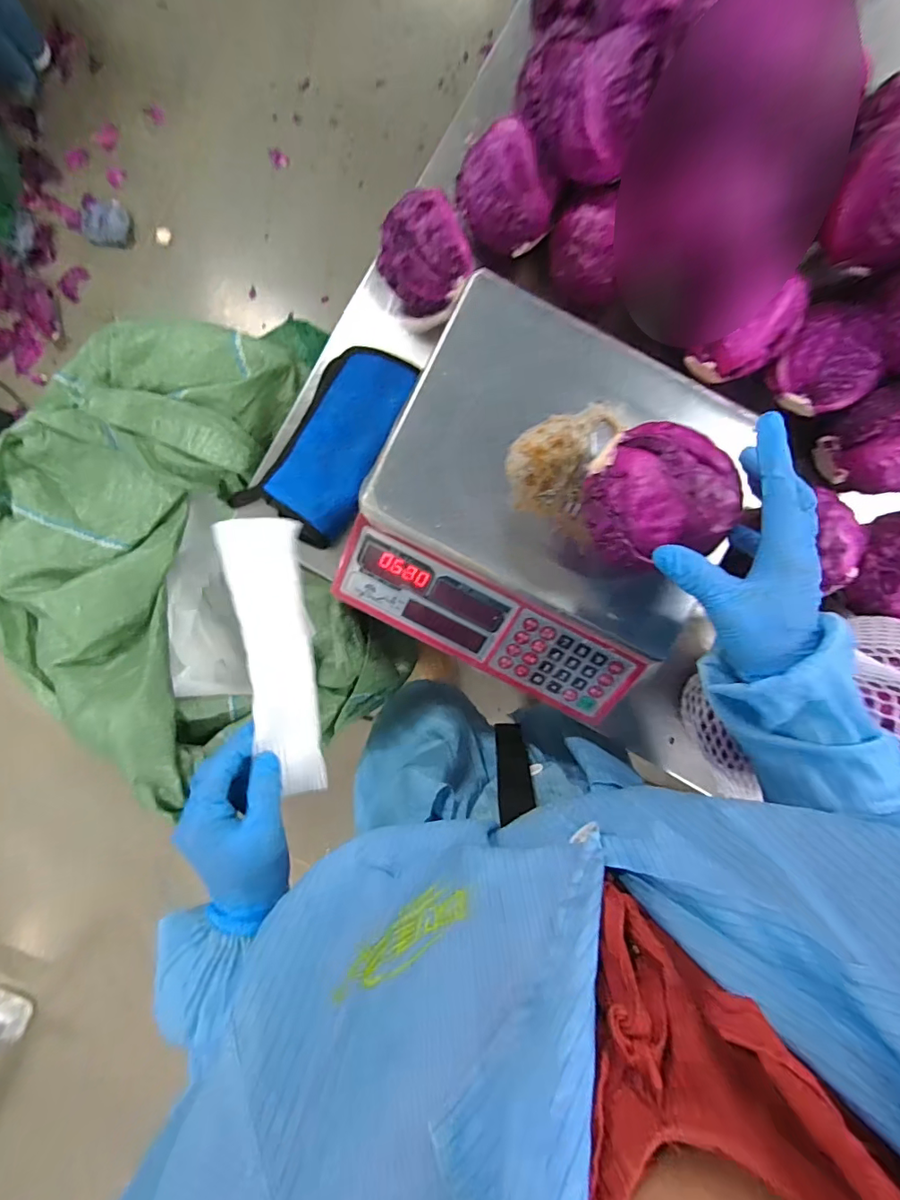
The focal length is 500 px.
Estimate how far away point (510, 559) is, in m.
0.42
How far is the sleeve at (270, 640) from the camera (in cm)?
39.9
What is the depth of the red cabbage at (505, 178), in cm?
45.4
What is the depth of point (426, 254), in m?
0.44
